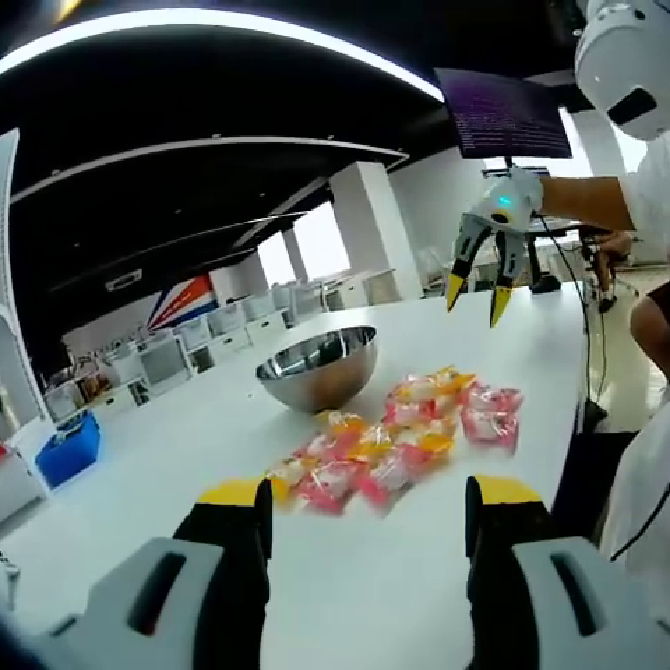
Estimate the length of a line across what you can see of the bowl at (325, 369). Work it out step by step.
Real size ~ 15.7 cm
Opposite edges: (270, 393), (376, 353)
Apparent size = sqrt((376 - 270)**2 + (393 - 353)**2) = 113 px
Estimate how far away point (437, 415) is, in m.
0.324
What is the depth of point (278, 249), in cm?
555.6
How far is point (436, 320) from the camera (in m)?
0.739
